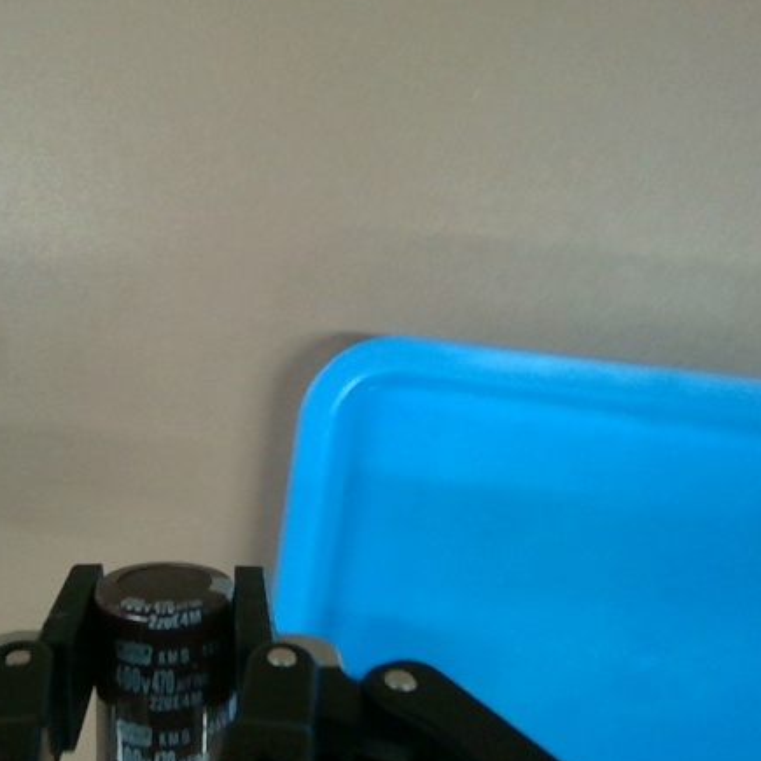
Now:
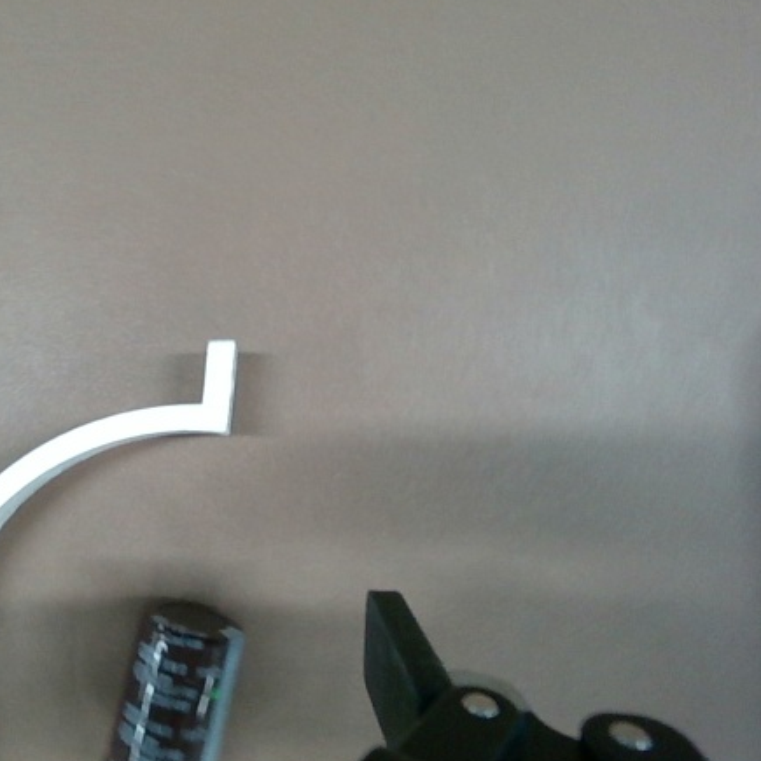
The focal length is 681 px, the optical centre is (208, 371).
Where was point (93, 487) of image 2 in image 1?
out of view
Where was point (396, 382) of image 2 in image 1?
[24, 365]
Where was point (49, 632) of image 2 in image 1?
out of view
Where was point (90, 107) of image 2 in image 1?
out of view
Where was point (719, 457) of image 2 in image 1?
[223, 439]
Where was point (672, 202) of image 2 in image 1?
[217, 265]
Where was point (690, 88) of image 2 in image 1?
[241, 183]
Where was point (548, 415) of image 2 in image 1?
[117, 398]
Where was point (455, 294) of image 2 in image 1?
[67, 313]
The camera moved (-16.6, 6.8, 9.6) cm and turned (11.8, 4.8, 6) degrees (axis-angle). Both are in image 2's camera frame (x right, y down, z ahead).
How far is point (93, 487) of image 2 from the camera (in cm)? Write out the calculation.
Match in image 1: out of view, so can't triangulate
Estimated depth: about 20.7 cm
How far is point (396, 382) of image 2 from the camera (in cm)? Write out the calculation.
Match in image 1: (24, 365)
Lens distortion: small
Without the rotation = (24, 365) rotated by (-11.8, -4.8, -6) degrees = (-36, 532)
Parallax in x = -36 - 396 = -432 px
Pixels from centre = -36 - 208 = -244 px
Depth = (focal length * move right - pixels from centre * move ahead) / parallax = (681 * (-16.6) - (-244) * 9.6) / (-432) = (-11304.6 - (-2342.4)) / (-432) = -8962.2 / (-432) = 20.7 cm
